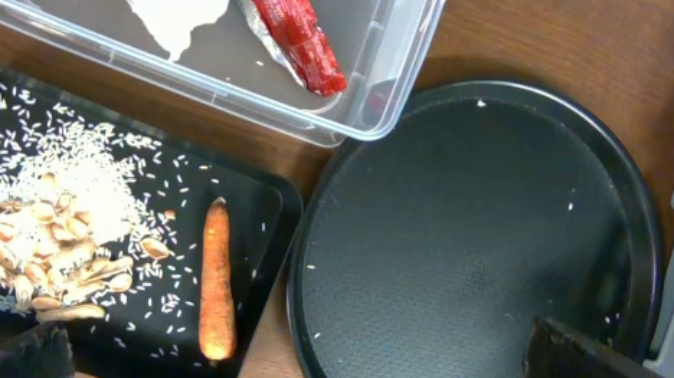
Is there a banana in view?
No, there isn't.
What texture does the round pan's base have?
It has a pattern of small dimples.
In gripper coordinates, how is the white tissue at (172,3) offset from the fingertips? Roughly is fine.
left 95mm; up 38mm; forward 290mm
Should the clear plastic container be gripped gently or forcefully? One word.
Gently
